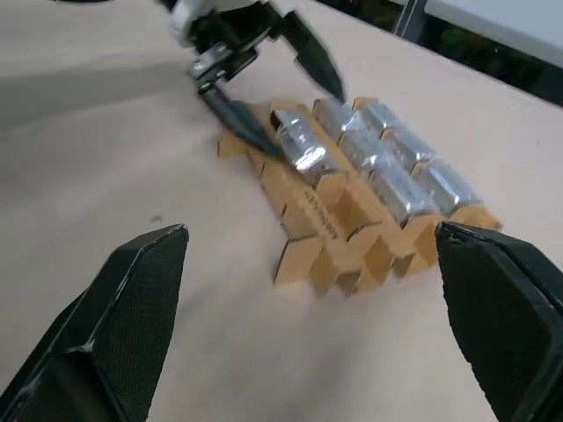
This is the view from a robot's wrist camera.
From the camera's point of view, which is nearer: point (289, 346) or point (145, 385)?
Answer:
point (145, 385)
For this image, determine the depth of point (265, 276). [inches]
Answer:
9.1 inches
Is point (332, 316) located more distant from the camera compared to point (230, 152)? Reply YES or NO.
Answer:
NO
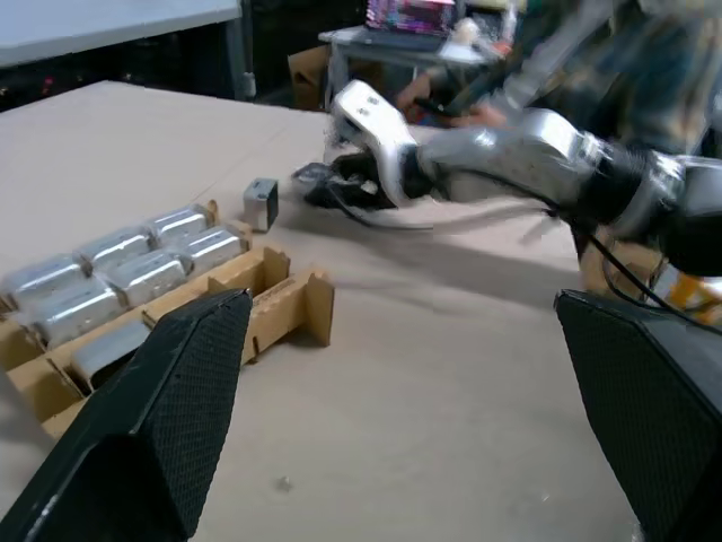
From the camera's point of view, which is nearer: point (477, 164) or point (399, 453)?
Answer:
point (399, 453)
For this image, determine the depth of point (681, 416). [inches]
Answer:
2.5 inches
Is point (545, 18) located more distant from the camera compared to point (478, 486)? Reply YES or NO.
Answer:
YES
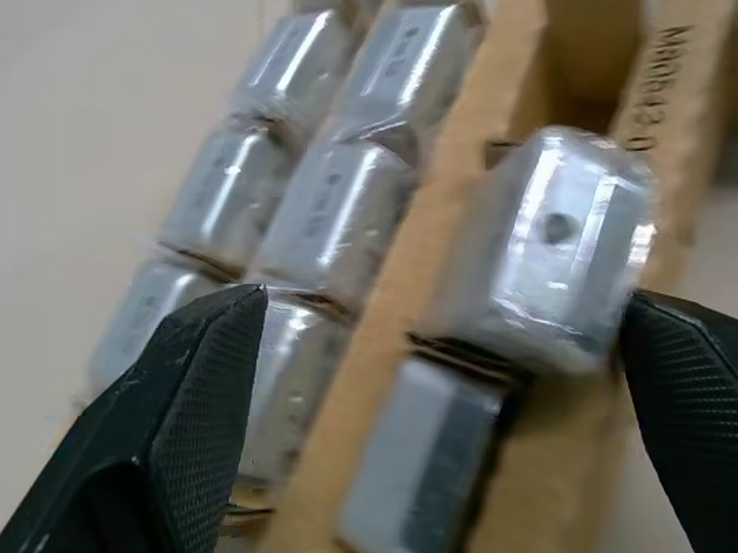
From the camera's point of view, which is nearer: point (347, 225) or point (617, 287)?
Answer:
point (617, 287)
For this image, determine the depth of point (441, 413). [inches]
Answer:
4.1 inches
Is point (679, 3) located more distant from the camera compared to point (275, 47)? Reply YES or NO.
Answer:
NO
